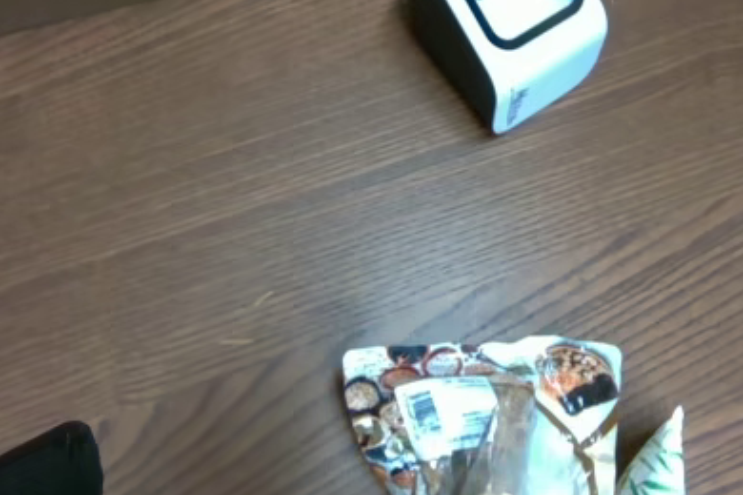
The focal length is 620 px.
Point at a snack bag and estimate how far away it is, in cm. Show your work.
Location: (484, 421)
Opposite edges: (367, 460), (615, 458)
Span in the image = sqrt((615 - 367)^2 + (460 - 458)^2) = 248 px
Real span: about 13.2 cm
Distance from the camera = focal length * real span / span in the image = 620 * 13.2 / 248 = 33.0 cm
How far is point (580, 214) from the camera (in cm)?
39.8
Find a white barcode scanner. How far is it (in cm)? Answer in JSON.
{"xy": [505, 8], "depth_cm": 35.0}
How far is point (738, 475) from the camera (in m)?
0.36
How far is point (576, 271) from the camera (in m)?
0.39
